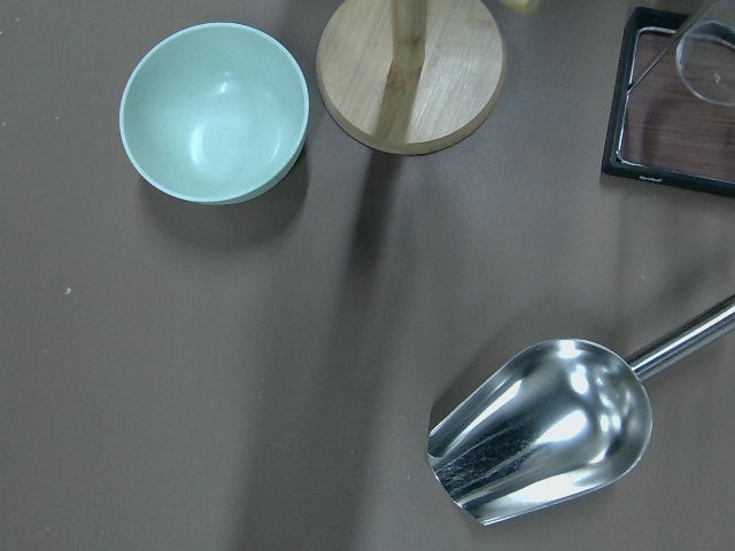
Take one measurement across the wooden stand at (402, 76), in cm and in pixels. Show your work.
Actual size ≈ 14.4 cm
Opposite edges: (318, 76), (503, 76)
Size in pixels = 503 - 318 = 185 px
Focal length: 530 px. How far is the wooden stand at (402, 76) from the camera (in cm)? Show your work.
Depth = focal length · actual size / size in pixels = 530 · 14.4 / 185 = 41.3 cm
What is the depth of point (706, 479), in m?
0.365
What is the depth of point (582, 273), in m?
0.392
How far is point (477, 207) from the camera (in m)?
0.406
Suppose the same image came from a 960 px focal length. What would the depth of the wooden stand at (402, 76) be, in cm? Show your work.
Depth = focal length · actual size / size in pixels = 960 · 14.4 / 185 = 74.7 cm
